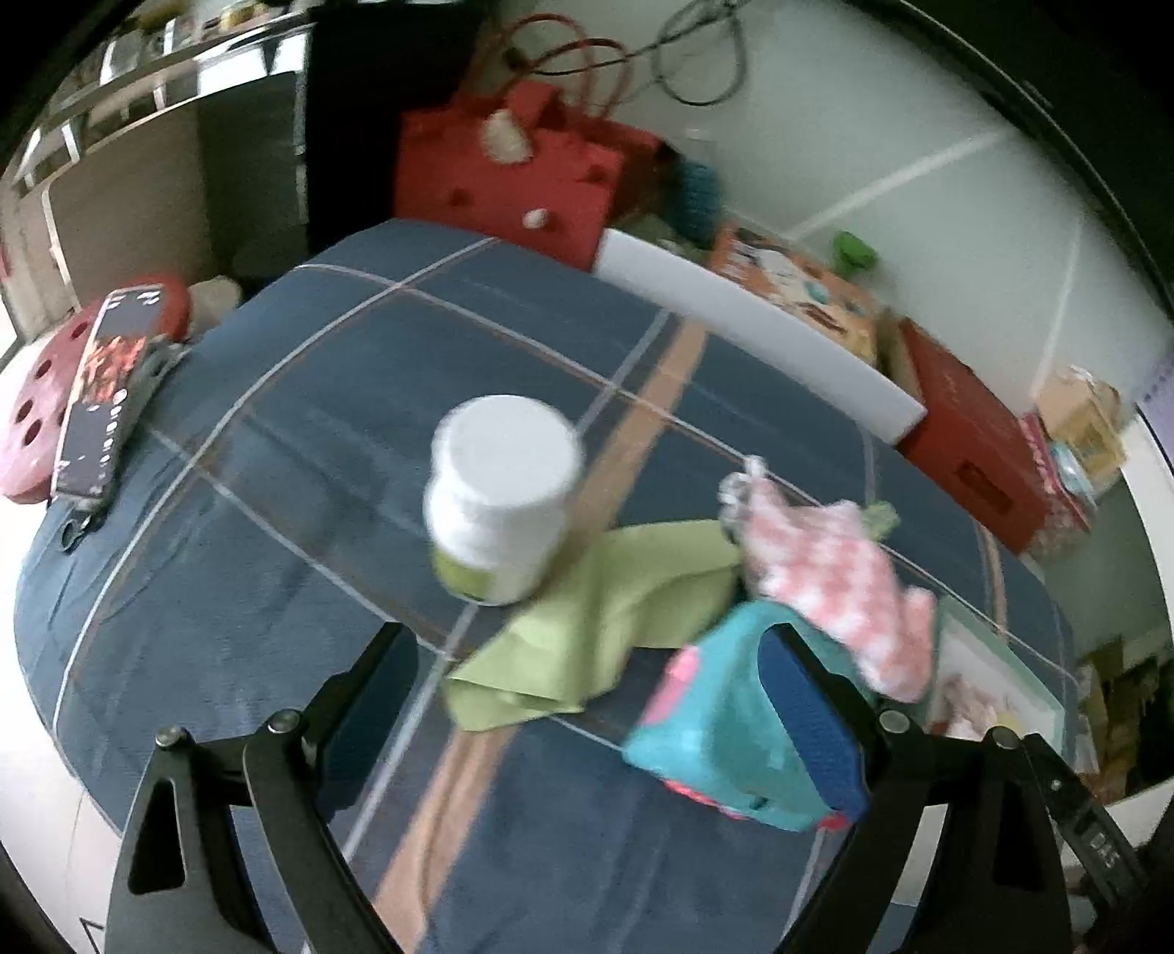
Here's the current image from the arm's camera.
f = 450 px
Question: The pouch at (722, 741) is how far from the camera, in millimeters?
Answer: Approximately 134 millimeters.

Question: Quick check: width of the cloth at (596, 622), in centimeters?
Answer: Around 5.9 centimeters, I'd say.

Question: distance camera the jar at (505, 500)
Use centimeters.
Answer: Estimated at 14.6 centimeters.

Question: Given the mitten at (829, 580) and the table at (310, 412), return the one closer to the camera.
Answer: The mitten, it seems.

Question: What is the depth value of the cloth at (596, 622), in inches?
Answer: I'd say 8.6 inches.

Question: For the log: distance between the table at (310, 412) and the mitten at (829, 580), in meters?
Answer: Around 0.301 meters, point to point.

